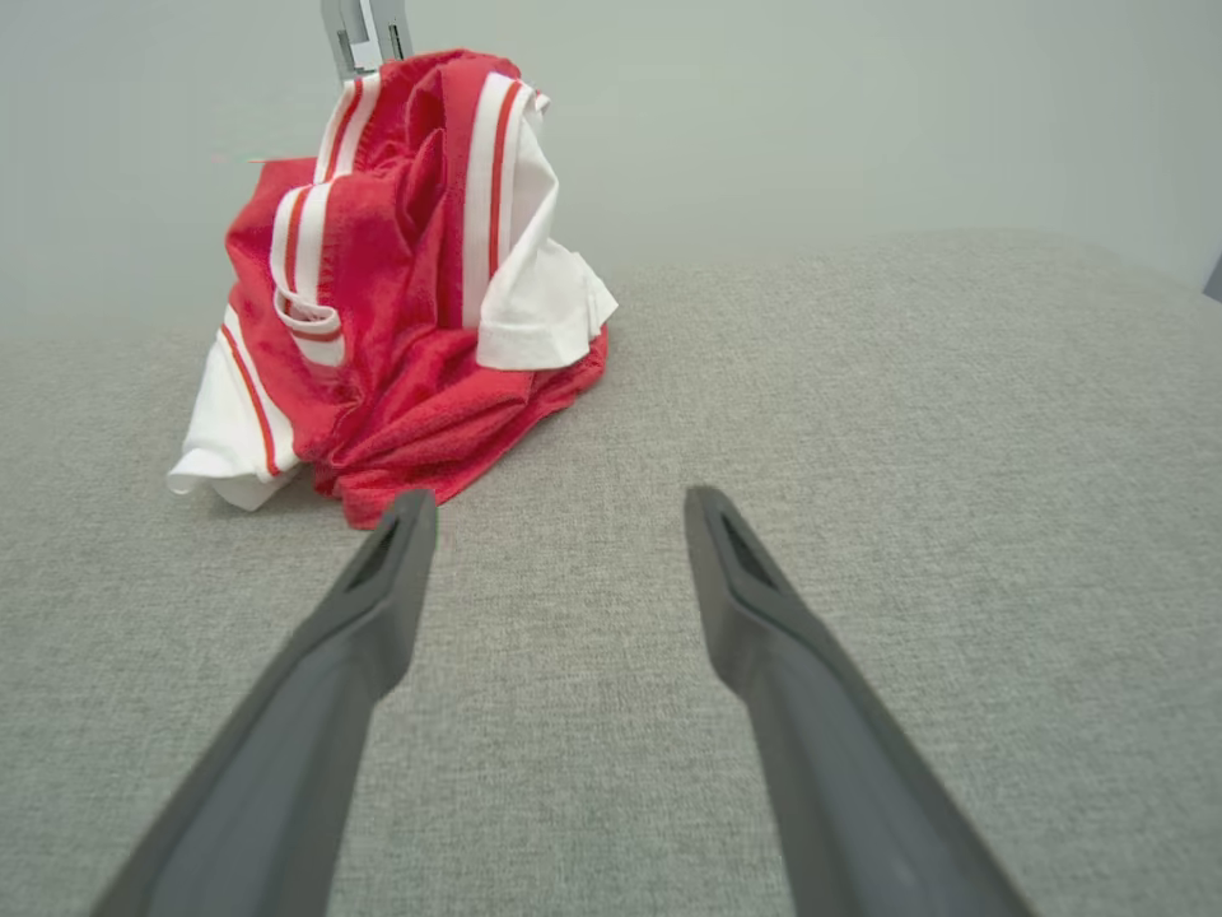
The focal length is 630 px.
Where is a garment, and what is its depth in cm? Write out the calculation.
Location: (411, 293)
Endpoints: (359, 528), (477, 53)
Size in pixels = √((477 − 359)² + (528 − 53)²) = 489 px
True size ≈ 18.6 cm
Depth = focal length × true size / size in pixels = 630 × 18.6 / 489 = 24.0 cm
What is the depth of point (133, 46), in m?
0.62
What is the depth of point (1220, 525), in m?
0.20
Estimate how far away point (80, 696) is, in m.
0.19
